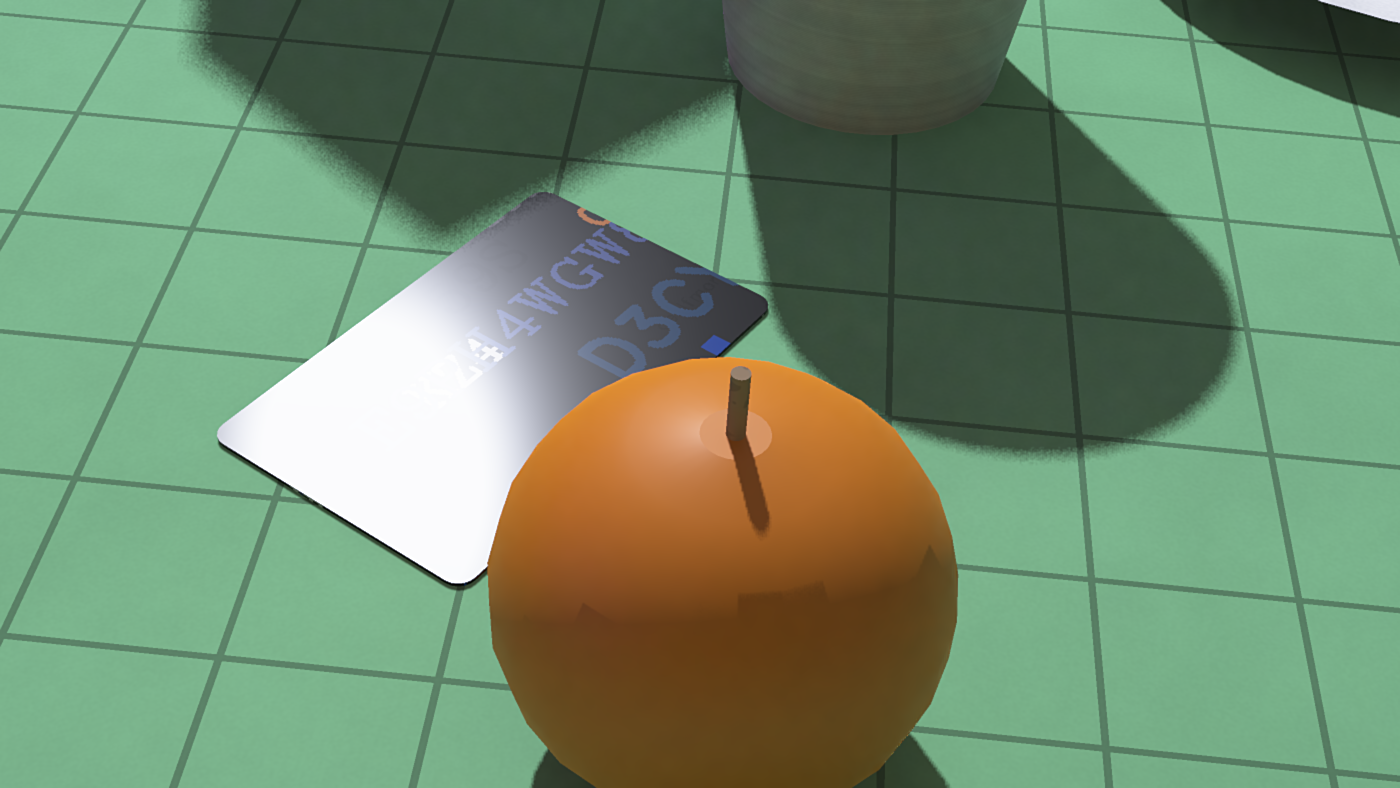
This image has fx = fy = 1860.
I want to know how far the card near (481, 376) is from the camera. 12.5 inches
For this image, determine the depth of the surface at (839, 683). 8.7 inches
The surface at (615, 614) closer than the surface at (903, 761)? Yes or no? yes
How far away does the surface at (943, 778) sit from the point where this was shot? 10.3 inches
Looking at this photo, what's the depth of the surface at (811, 785)? 9.1 inches
Quick one: depth of the surface at (770, 491)? 8.8 inches
In this photo, does the surface at (466, 555) lie less than 18 inches from the point the shot was taken from? Yes or no? yes
Please determine how far apart the card near (481, 376) and the surface at (615, 614) are. 4.1 inches
